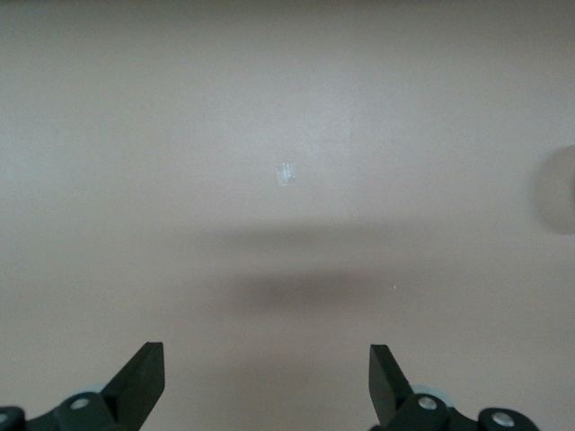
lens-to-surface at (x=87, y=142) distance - 48.6 cm
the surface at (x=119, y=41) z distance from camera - 46.8 cm
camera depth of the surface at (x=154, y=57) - 46.8 cm
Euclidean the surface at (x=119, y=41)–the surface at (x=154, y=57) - 5.4 cm
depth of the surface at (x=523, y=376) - 49.8 cm
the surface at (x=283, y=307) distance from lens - 50.1 cm
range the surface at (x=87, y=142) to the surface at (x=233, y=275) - 27.7 cm
